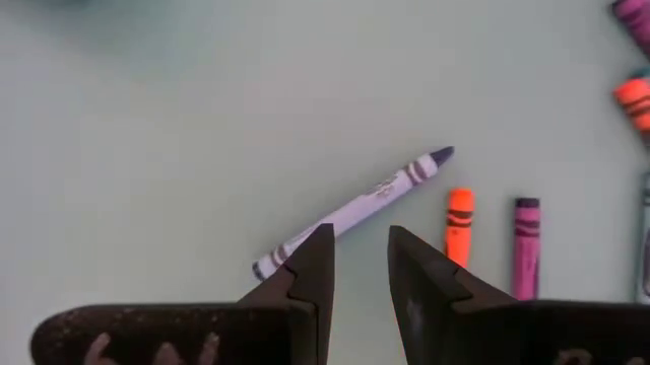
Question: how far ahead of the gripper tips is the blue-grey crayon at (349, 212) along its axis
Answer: Something like 0.024 m.

